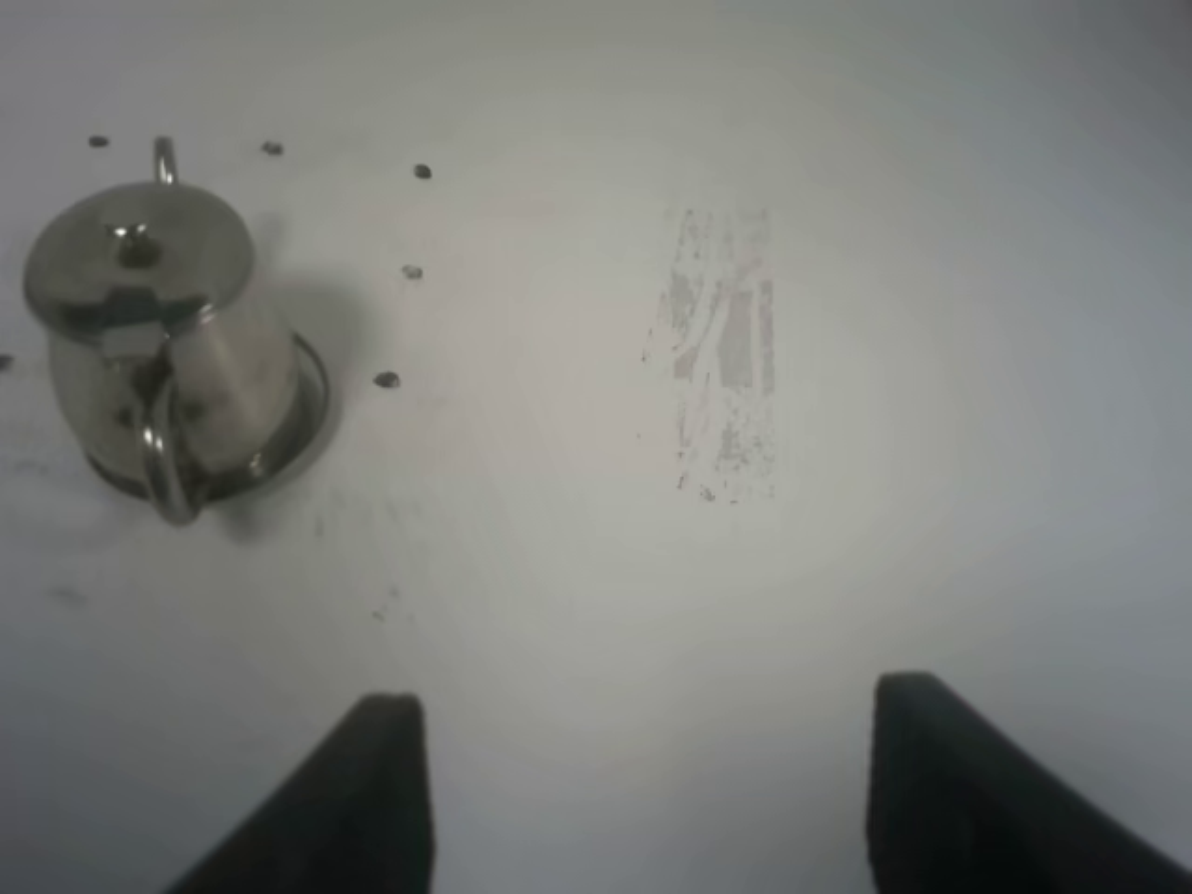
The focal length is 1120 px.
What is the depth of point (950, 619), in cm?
40.5
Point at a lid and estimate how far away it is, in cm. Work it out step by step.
Location: (146, 252)
Edges: (51, 329), (221, 201)
Apparent size = sqrt((221 - 51)**2 + (329 - 201)**2) = 213 px
Physical size ~ 7.2 cm
Distance from the camera = focal length * physical size / apparent size = 1120 * 7.2 / 213 = 37.9 cm
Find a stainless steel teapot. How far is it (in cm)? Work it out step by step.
Location: (189, 390)
Edges: (88, 199), (246, 488)
Apparent size = sqrt((246 - 88)**2 + (488 - 199)**2) = 329 px
Physical size ~ 11.3 cm
Distance from the camera = focal length * physical size / apparent size = 1120 * 11.3 / 329 = 38.5 cm
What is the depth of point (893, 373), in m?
0.47
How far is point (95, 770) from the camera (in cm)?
36.5
